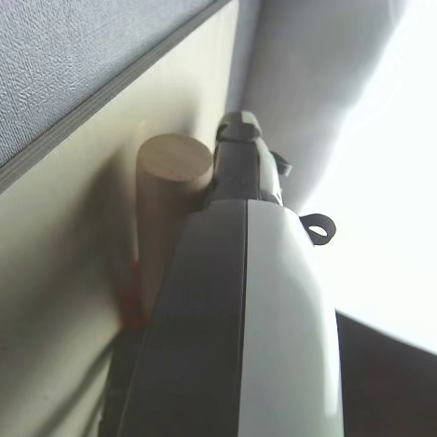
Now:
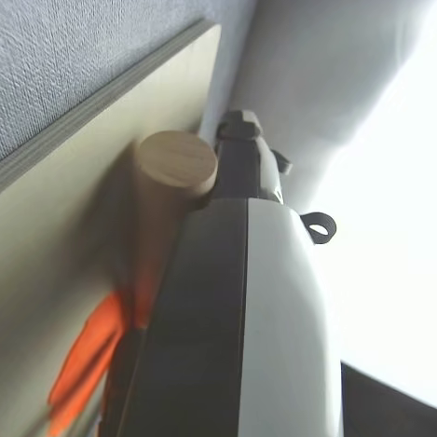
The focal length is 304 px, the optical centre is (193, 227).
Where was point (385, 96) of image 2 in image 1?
[386, 53]
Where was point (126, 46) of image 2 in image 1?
[176, 10]
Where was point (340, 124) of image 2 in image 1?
[348, 84]
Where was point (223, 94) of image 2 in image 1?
[241, 67]
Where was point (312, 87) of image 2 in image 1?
[320, 52]
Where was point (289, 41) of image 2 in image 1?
[295, 14]
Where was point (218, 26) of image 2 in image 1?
[235, 0]
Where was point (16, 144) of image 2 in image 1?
[118, 70]
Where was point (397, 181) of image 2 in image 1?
[407, 133]
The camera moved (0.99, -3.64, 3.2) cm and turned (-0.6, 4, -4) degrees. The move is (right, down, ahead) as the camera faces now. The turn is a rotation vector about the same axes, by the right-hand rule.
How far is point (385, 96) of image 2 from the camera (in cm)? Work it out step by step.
Match in image 1: (386, 53)
Lens distortion: too large to triangulate
Estimated depth ~ 20.2 cm
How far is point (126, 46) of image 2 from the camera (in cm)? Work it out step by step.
Match in image 1: (176, 10)
Lens distortion: too large to triangulate
Estimated depth ~ 8.4 cm
